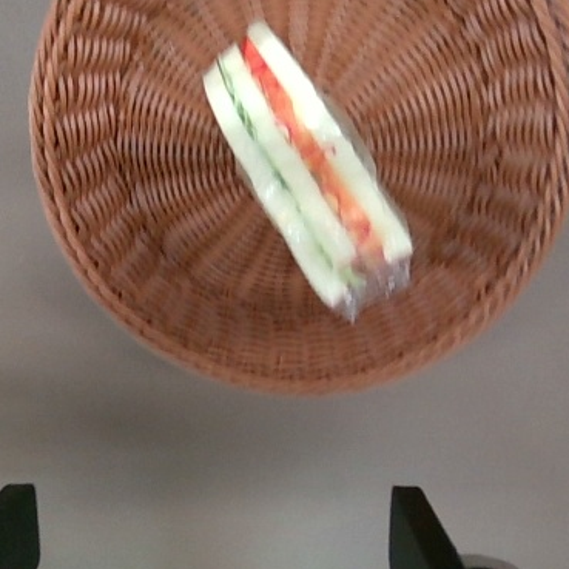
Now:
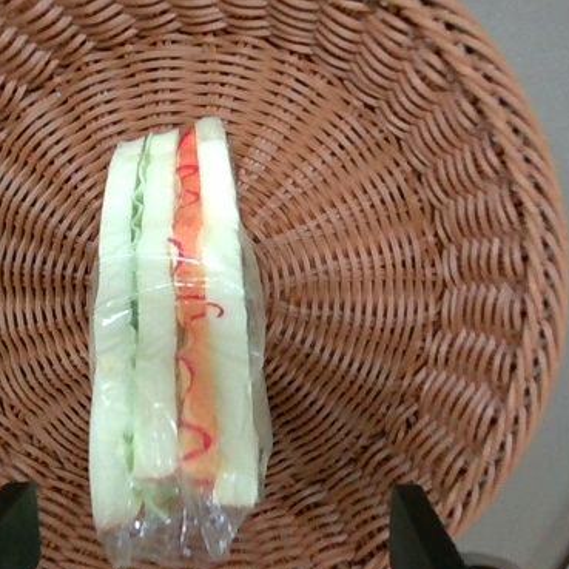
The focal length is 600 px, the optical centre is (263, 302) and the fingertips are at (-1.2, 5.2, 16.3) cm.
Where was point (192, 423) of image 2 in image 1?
[352, 223]
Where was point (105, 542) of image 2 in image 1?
[338, 312]
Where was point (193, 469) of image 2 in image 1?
[366, 248]
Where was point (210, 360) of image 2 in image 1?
[343, 183]
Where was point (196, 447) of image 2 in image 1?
[362, 236]
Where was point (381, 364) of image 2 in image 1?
[457, 131]
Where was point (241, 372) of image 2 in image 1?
[366, 180]
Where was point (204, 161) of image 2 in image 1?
[268, 57]
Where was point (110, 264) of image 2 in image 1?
[247, 159]
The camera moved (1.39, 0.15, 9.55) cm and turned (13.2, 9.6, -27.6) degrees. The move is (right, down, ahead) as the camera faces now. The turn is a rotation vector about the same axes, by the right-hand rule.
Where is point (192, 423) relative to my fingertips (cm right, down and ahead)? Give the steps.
Same point in image 1: (352, 223)
Lens distortion: small
Without the rotation = (352, 223) rotated by (-13.2, -9.6, 27.6) degrees = (248, 383)
Parallax in x = 248 - 192 = 56 px
Pixels from centre = 248 - 263 = -15 px
Depth = (focal length * move right - pixels from centre * move ahead) / parallax = (600 * 1.39 - (-15) * 9.55) / 56 = (834 - (-143.25)) / 56 = 977.25 / 56 = 17.5 cm
Right of the camera = (x - centre x) * depth / focal length = (192 - 263) * 17.5 / 600 = -2.1 cm
Down from the camera = (y - centre y) * depth / focal length = (423 - 302) * 17.5 / 600 = 3.5 cm
From the fingertips = (right, down, depth) - fingertips = (-2.1, 3.5, 17.5) - (-1.2, 5.2, 16.3) = (-0.9, -1.7, 1.2) cm
If I closed now, would that point be between the fingertips? maybe
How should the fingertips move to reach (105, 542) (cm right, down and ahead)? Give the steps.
Same point in image 1: (338, 312)
Lens distortion: small
Without the rotation = (338, 312) rotated by (-13.2, -9.6, 27.6) degrees = (194, 459)
Parallax in x = 194 - 105 = 89 px
Pixels from centre = 194 - 263 = -69 px
Depth = (focal length * move right - pixels from centre * move ahead) / parallax = (600 * 1.39 - (-69) * 9.55) / 89 = (834 - (-658.95)) / 89 = 1492.95 / 89 = 16.8 cm
Right of the camera = (x - centre x) * depth / focal length = (105 - 263) * 16.8 / 600 = -4.4 cm
Down from the camera = (y - centre y) * depth / focal length = (542 - 302) * 16.8 / 600 = 6.7 cm
From the fingertips = (right, down, depth) - fingertips = (-4.4, 6.7, 16.8) - (-1.2, 5.2, 16.3) = (-3.2, 1.5, 0.5) cm
If I closed now, would that point be between the fingertips? maybe
